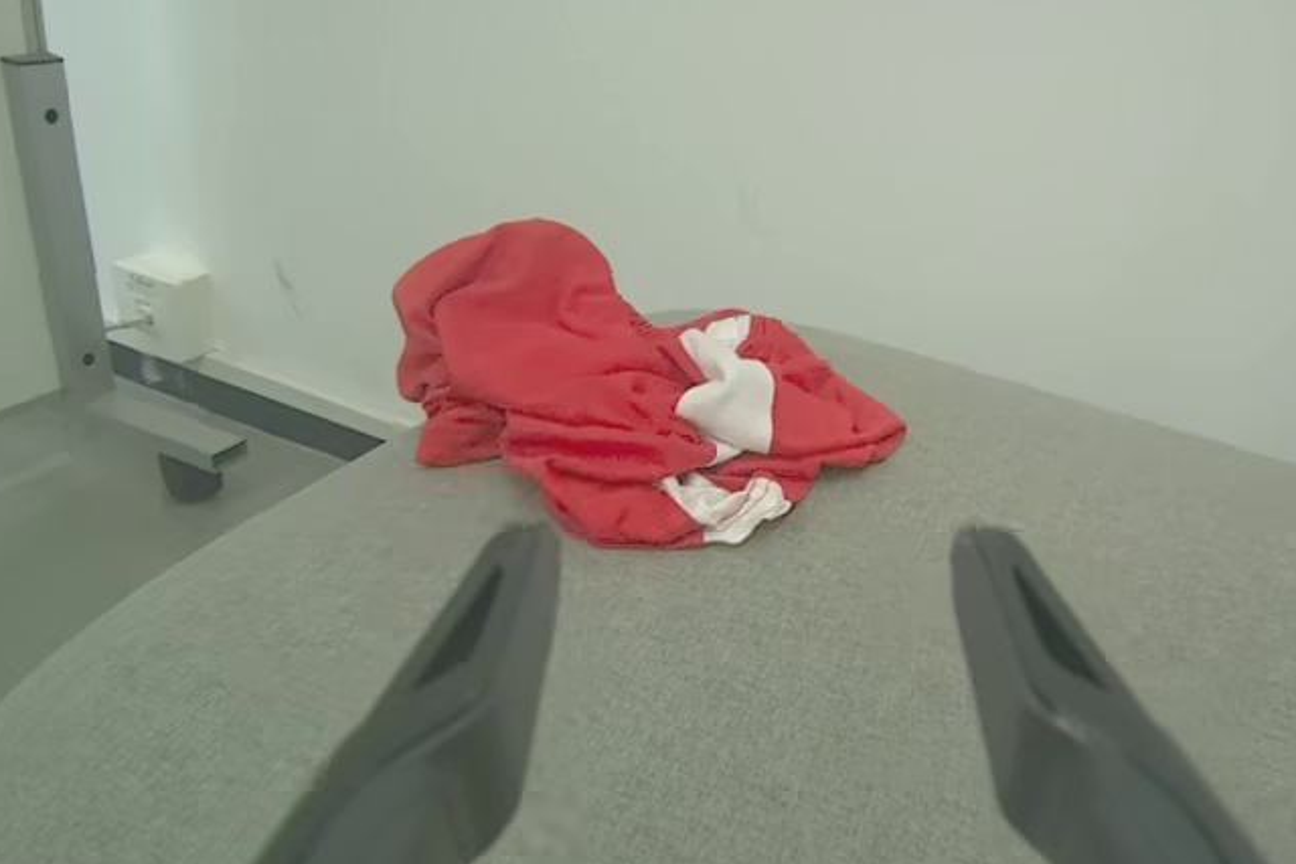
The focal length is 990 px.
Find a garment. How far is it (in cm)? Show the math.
Location: (636, 387)
Edges: (393, 301), (811, 488)
Size in the image = sqrt((811 - 393)^2 + (488 - 301)^2) = 458 px
Actual size ≈ 19.7 cm
Depth = focal length * actual size / size in the image = 990 * 19.7 / 458 = 42.6 cm
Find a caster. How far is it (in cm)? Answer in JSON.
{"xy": [195, 482], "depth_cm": 91.7}
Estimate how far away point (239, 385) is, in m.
1.005
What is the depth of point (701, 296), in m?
0.801
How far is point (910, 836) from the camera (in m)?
0.259
